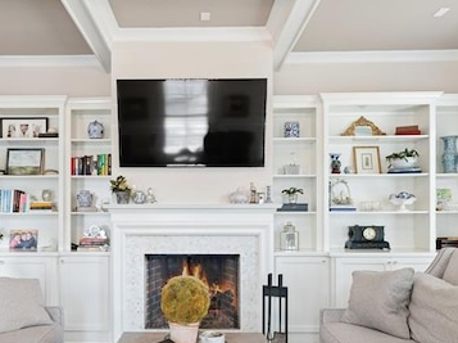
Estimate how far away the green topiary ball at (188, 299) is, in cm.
217.4
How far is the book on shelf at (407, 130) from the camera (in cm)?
419.9
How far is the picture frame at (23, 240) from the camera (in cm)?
440.6
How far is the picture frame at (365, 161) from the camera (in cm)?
443.4
